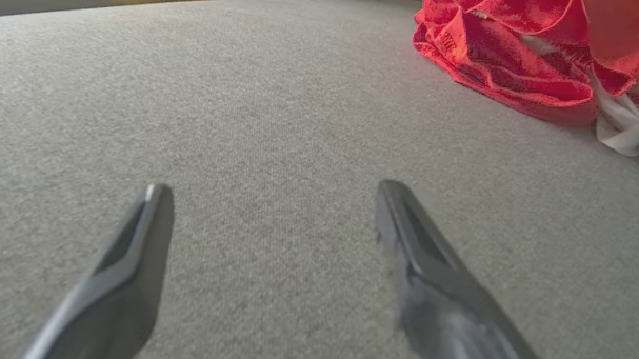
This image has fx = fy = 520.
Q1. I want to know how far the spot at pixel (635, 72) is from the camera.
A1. 28.8 cm from the camera.

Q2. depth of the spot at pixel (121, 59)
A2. The depth is 26.2 cm.

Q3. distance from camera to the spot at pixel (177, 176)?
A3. Maybe 18.5 cm.

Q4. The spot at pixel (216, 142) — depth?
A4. Estimated at 21.3 cm.

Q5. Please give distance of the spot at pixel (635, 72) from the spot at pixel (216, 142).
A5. Roughly 23.2 cm.

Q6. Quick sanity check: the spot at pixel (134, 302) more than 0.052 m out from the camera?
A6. yes

